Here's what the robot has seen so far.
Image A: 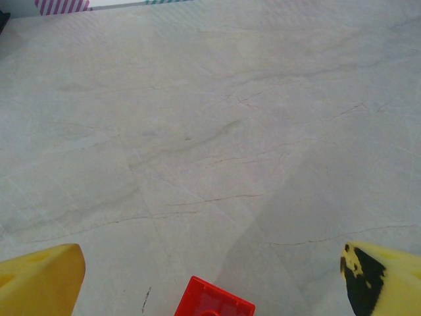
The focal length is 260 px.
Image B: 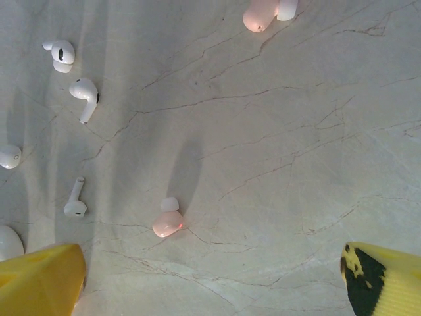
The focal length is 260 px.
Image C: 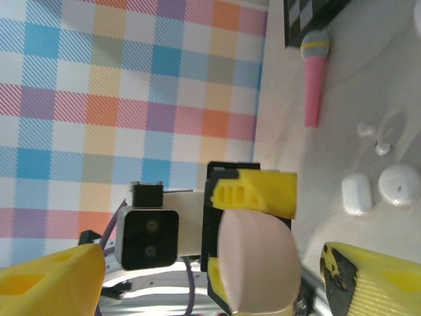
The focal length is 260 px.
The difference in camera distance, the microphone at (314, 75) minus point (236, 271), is 15.1 inches.
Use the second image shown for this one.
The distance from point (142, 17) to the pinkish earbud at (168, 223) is 5.4 inches.
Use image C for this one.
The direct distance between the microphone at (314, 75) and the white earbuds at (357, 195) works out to 9.5 inches.
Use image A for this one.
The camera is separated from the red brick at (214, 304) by 4.5 inches.
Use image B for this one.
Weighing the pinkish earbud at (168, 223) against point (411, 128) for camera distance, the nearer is point (411, 128).
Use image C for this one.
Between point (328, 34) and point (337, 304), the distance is 21.2 inches.
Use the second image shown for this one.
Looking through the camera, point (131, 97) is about 7.1 inches away.
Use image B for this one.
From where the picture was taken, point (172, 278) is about 7.2 inches away.
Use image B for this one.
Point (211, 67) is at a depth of 6.1 inches.
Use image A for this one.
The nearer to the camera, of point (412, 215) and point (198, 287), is point (198, 287).
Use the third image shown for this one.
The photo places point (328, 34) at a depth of 19.5 inches.
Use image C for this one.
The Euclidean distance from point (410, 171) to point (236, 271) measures 12.0 inches.
